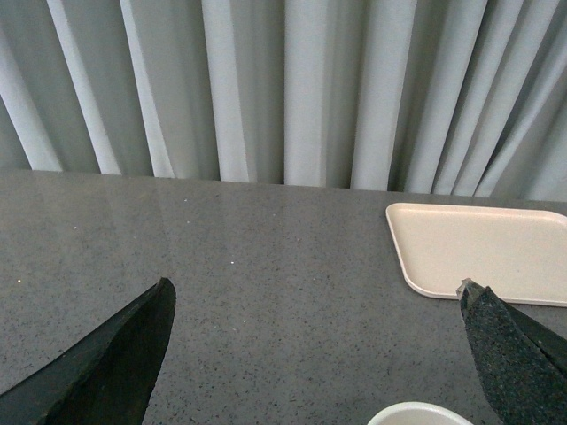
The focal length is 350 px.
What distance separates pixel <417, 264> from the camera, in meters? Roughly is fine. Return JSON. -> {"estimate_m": 0.49}
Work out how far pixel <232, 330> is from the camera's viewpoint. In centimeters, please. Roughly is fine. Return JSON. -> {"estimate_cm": 39}
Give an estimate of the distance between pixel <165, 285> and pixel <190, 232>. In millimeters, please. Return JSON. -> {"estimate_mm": 478}
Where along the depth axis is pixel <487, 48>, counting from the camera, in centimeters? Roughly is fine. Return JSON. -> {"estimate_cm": 51}
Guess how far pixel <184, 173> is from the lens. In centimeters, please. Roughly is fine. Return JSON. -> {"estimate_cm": 73}
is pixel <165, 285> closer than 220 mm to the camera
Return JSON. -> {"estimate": true}
